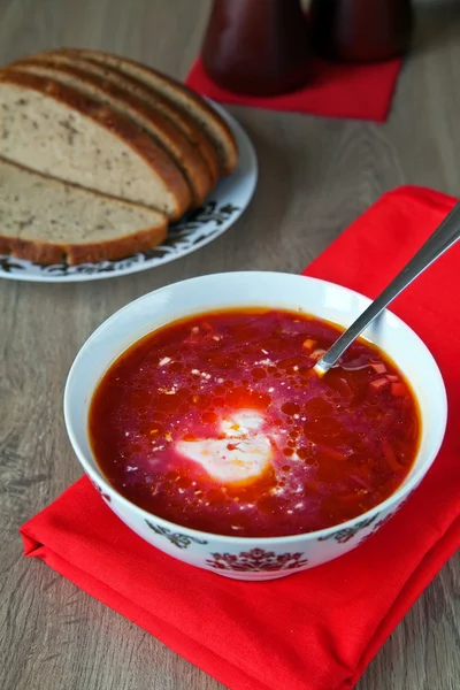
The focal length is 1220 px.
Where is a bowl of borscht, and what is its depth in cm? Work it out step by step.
Position in the image: (254, 420)
Edges: (64, 409), (444, 430)
Apparent span = sqrt((444 - 64)^2 + (430 - 409)^2) = 381 px
Actual span: about 16.3 cm
Distance from the camera = focal length * actual span / apparent span = 1220 * 16.3 / 381 = 52.2 cm
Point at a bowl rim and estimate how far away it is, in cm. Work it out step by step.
Position in the image: (257, 539)
Edges: (63, 412), (443, 439)
Apparent span = sqrt((443 - 63)^2 + (439 - 412)^2) = 381 px
Actual span: about 14.9 cm
Distance from the camera = focal length * actual span / apparent span = 1220 * 14.9 / 381 = 47.7 cm
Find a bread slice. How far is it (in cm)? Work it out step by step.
Position in the image: (140, 94)
Edges: (37, 53), (216, 156)
Apparent span = sqrt((216 - 37)^2 + (156 - 53)^2) = 207 px
Actual span: about 12.6 cm
Distance from the camera = focal length * actual span / apparent span = 1220 * 12.6 / 207 = 74.3 cm
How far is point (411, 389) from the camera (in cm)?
53.6
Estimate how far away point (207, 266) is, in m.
0.697
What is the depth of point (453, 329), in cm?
61.7
